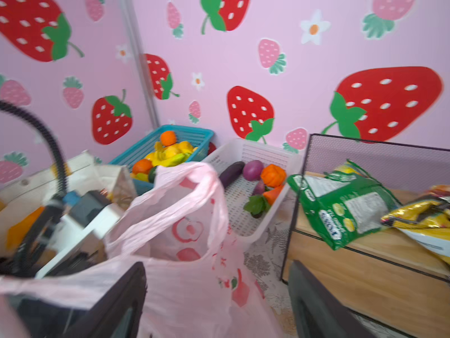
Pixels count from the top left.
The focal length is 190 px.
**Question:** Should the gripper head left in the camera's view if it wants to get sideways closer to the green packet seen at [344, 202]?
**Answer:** no

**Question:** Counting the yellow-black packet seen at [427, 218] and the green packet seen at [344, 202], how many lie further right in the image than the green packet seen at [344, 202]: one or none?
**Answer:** one

